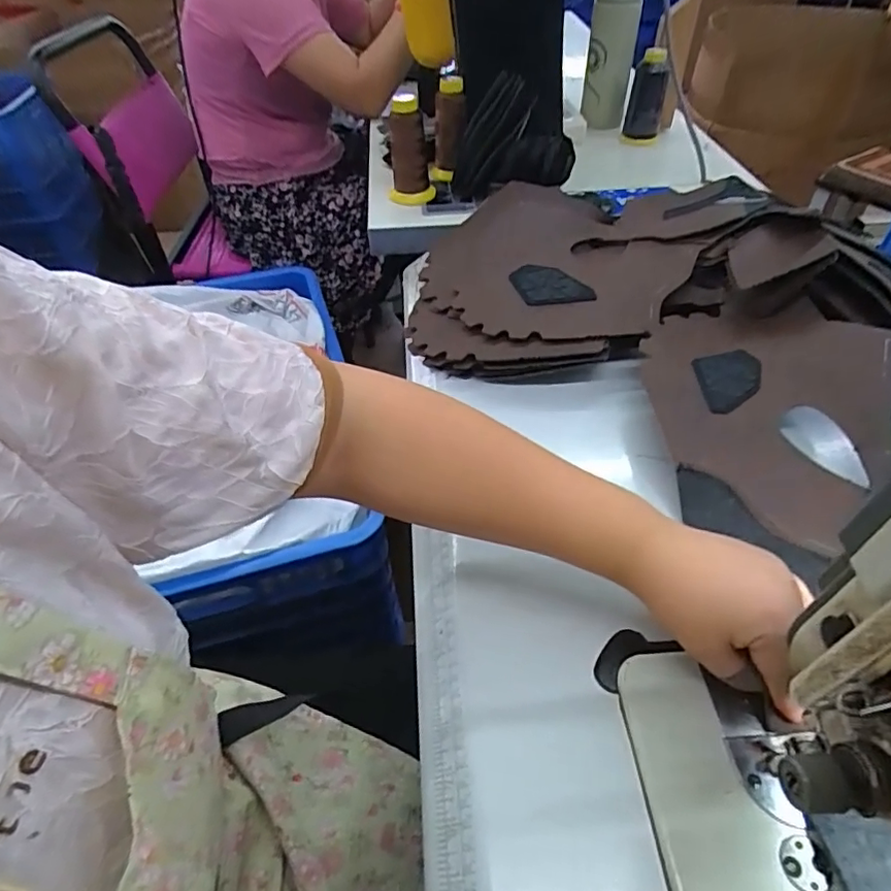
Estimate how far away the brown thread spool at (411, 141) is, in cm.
73.8
